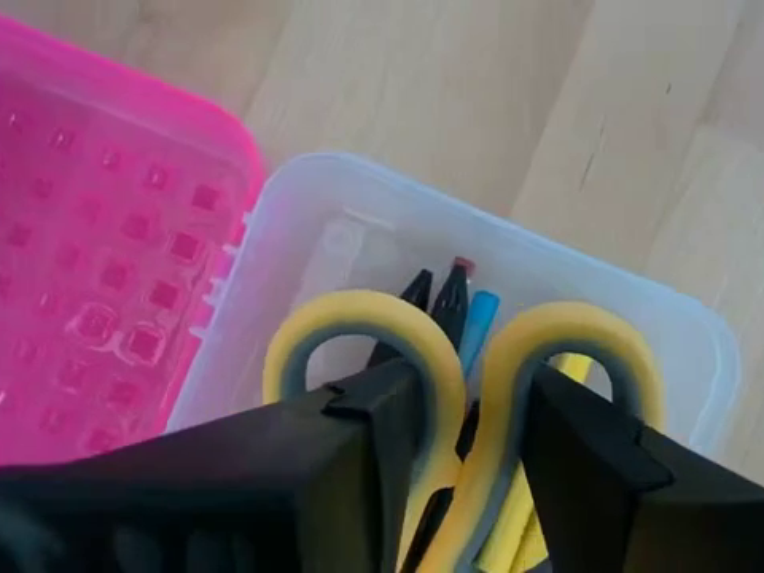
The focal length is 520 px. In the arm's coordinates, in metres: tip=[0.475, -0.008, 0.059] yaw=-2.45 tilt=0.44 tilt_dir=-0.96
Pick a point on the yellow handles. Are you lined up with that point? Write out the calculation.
Yellow handles: at (484, 430)
Spot straight below the gripper: (448, 381)
Offset right in the picture ≈ 0.006 m
Offset up in the picture ≈ -0.009 m
Picture right, in the arm's axes = (cos(yaw), sin(yaw)) = (cos(-2.45), sin(-2.45)) = (-0.770, -0.638)
Picture up, in the arm's axes = (-sin(yaw), cos(yaw)) = (0.638, -0.770)
Move = offset right · picture right + offset up · picture up = 0.006 · (-0.770, -0.638) + (-0.009) · (0.638, -0.770) = (-0.010, 0.003) m
Target = tip + move = (0.475, -0.008) + (-0.010, 0.003) = (0.465, -0.005) m
Length of the move = √((-0.010)² + 0.003²) = 0.010 m
Lined up (within 0.02 m)? 0.010 < 0.02, so yes
